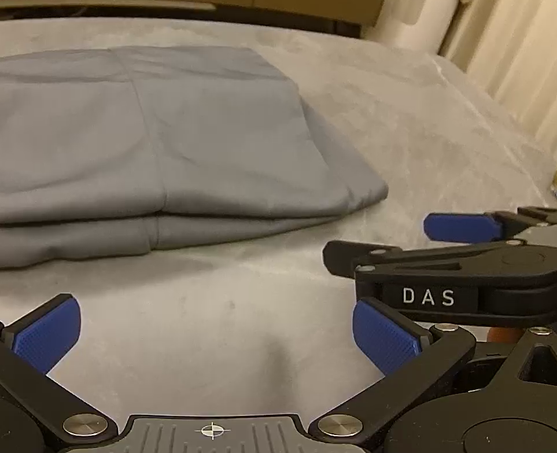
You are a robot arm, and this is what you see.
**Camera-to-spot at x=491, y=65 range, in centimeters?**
approximately 181cm

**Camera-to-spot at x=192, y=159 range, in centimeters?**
approximately 28cm

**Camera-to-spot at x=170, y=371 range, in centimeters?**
approximately 21cm

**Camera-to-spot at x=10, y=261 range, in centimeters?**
approximately 21cm

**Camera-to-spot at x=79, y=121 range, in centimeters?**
approximately 26cm

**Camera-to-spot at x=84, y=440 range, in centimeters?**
approximately 6cm

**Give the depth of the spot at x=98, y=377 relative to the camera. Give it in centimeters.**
approximately 20cm

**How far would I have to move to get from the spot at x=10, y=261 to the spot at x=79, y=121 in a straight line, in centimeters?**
approximately 11cm

